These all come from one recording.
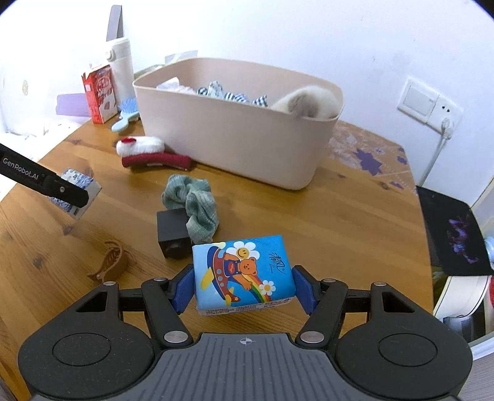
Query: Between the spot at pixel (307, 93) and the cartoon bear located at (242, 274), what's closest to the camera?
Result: the cartoon bear located at (242, 274)
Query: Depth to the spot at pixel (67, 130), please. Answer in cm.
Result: 48.7 cm
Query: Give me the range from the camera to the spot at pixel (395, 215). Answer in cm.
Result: 30.4 cm
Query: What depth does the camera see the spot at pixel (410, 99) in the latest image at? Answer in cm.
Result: 37.3 cm
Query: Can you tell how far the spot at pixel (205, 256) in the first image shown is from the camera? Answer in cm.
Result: 12.5 cm
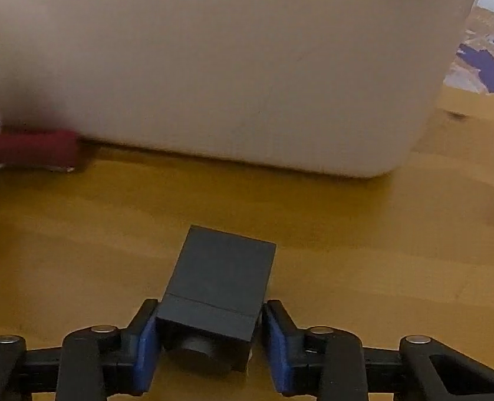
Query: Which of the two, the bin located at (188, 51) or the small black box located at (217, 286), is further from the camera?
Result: the bin
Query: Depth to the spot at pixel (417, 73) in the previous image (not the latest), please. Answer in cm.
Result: 32.6 cm
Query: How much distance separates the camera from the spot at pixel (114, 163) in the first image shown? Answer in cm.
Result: 32.1 cm
